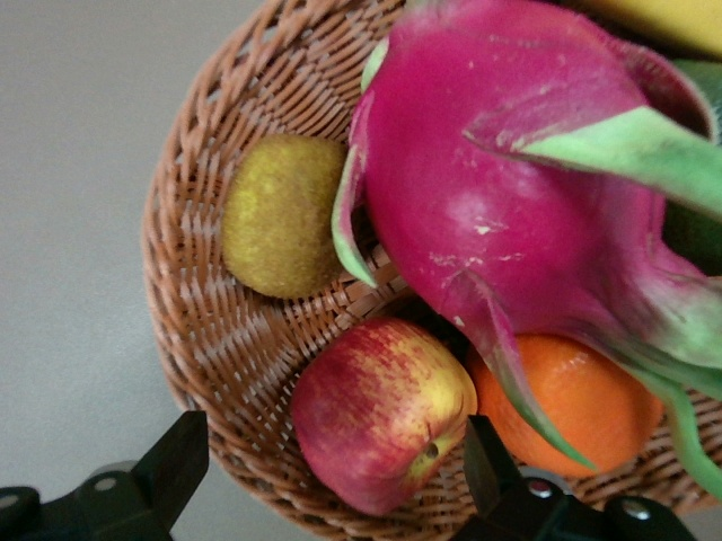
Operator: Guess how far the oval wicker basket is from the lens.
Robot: 7.6 inches
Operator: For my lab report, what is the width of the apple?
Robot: 2.7 inches
